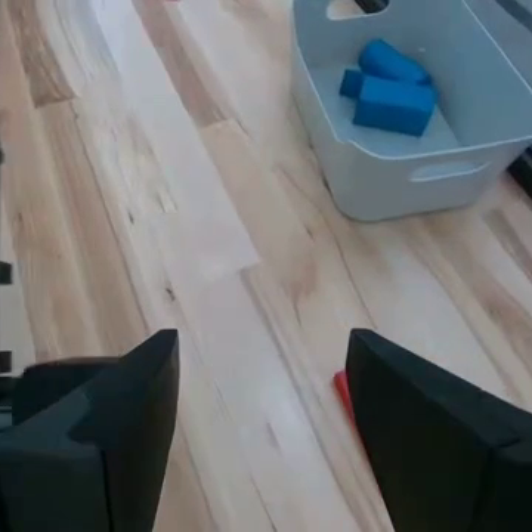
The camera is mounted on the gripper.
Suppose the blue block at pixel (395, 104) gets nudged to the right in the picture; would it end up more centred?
no
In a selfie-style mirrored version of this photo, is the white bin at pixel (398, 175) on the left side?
yes
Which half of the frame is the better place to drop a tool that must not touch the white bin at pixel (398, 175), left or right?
left
